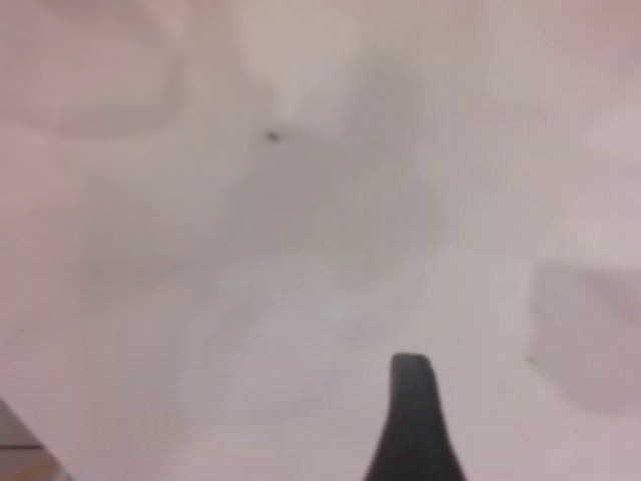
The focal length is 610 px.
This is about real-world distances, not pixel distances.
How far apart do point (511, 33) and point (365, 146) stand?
2.88 inches

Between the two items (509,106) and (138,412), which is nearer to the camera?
(509,106)

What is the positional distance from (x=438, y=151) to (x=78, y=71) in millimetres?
212

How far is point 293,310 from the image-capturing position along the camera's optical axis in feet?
0.95

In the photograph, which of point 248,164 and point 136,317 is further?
point 136,317

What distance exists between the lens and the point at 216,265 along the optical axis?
0.31 m

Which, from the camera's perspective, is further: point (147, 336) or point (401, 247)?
point (147, 336)

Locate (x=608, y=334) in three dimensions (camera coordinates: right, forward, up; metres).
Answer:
(0.109, 0.229, -0.033)

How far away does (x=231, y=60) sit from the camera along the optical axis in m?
0.30

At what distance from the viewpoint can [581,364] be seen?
0.766 feet

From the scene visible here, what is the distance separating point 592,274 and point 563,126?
5.7 centimetres

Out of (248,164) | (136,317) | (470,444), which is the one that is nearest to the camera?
(470,444)

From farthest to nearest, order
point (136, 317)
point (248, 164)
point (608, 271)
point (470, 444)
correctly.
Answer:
1. point (136, 317)
2. point (248, 164)
3. point (470, 444)
4. point (608, 271)

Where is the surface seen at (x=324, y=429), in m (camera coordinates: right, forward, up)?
(0.004, 0.285, -0.086)

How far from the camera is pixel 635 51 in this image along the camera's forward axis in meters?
0.22

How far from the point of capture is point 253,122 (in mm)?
295

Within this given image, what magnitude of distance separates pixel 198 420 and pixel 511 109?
0.701 feet

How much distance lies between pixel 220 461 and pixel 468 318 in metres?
0.15

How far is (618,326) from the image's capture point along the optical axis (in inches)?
8.94

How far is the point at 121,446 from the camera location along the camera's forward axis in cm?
34.4

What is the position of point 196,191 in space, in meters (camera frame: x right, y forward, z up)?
(-0.061, 0.312, 0.028)

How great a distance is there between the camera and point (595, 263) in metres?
0.23

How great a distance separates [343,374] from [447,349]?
0.166 ft
